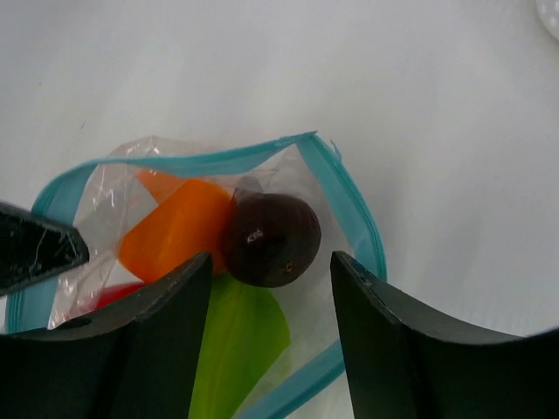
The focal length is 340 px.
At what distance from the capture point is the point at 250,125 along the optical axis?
0.849ft

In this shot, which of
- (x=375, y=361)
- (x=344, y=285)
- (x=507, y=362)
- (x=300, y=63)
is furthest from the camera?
(x=300, y=63)

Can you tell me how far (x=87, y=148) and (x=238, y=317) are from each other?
0.216m

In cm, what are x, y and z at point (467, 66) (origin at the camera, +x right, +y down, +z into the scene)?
(12.5, -9.7, 22.4)

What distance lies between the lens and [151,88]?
0.298m

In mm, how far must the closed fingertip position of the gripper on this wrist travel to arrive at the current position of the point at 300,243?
29

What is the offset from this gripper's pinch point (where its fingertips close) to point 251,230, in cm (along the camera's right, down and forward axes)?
(-1.0, -1.2, 2.0)

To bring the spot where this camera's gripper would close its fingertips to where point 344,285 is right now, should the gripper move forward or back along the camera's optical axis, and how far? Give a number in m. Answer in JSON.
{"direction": "back", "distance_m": 0.025}

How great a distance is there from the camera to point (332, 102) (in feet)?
0.803

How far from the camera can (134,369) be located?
6.8 cm

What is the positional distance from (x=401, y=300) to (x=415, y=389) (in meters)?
0.032

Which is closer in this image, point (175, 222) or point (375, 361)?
point (375, 361)

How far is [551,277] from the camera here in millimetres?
180

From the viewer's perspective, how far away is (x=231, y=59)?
0.281m

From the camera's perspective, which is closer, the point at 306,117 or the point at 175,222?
the point at 175,222

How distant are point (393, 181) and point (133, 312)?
0.179 metres

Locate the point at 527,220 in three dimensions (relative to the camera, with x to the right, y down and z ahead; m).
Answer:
(0.140, 0.004, 0.191)

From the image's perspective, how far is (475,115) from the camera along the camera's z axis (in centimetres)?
21.4

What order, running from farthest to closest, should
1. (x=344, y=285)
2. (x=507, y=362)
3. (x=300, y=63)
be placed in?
(x=300, y=63), (x=344, y=285), (x=507, y=362)

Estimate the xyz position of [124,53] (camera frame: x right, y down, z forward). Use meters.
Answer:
(-0.147, -0.150, 0.320)

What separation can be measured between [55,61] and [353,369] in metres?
0.403

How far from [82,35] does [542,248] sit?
430mm

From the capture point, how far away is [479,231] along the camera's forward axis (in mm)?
196

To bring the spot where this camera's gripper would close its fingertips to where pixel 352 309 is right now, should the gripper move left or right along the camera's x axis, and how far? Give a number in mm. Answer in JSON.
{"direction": "right", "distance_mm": 27}

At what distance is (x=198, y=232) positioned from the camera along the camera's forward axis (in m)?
0.176

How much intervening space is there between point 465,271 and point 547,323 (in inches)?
1.77

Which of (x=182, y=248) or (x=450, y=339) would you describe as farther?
(x=182, y=248)
